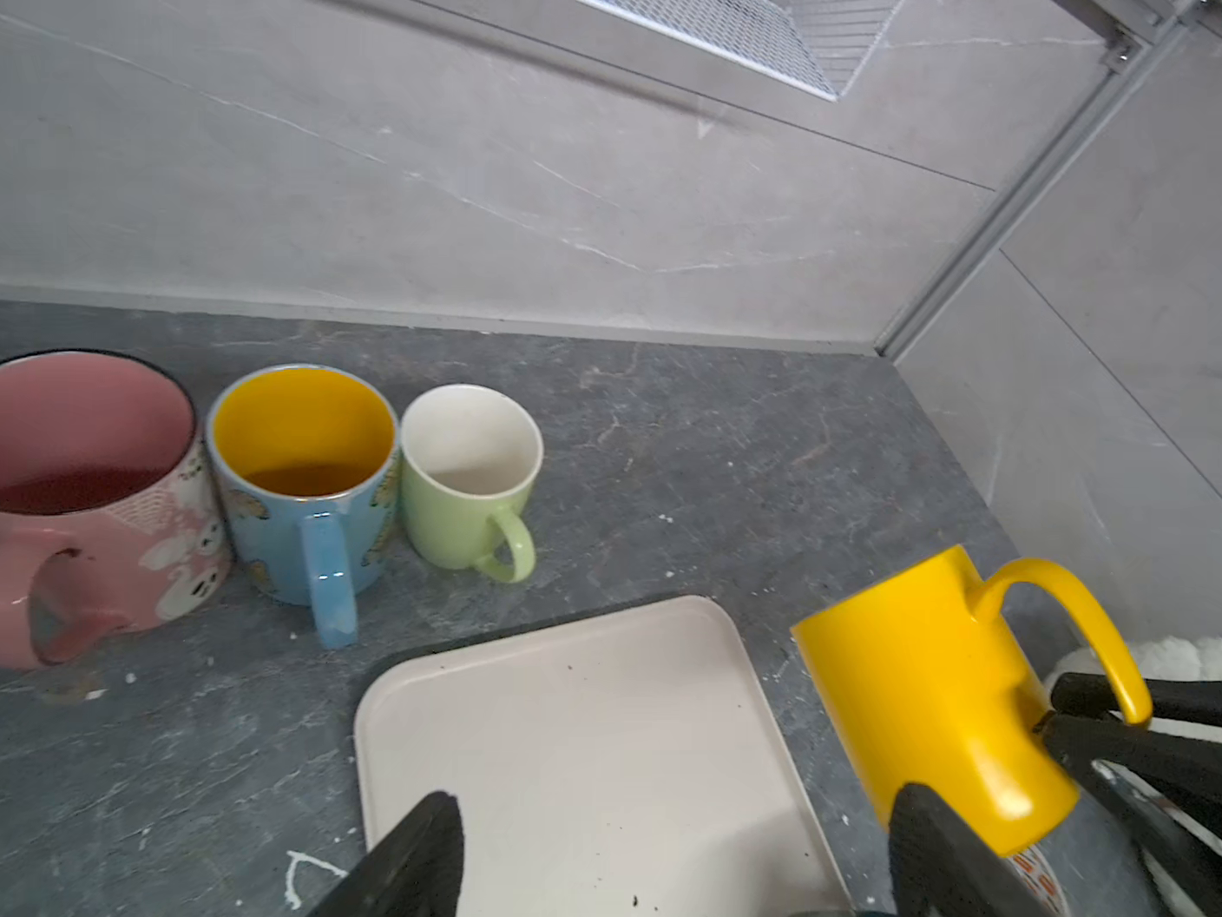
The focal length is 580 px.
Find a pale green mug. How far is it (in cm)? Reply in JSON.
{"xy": [468, 432], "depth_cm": 39.1}
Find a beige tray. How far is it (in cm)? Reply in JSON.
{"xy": [601, 740], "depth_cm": 38.8}
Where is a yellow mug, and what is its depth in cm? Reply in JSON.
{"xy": [931, 692], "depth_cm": 20.9}
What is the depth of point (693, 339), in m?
0.697
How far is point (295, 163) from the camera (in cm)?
42.0
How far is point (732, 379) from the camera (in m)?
0.672
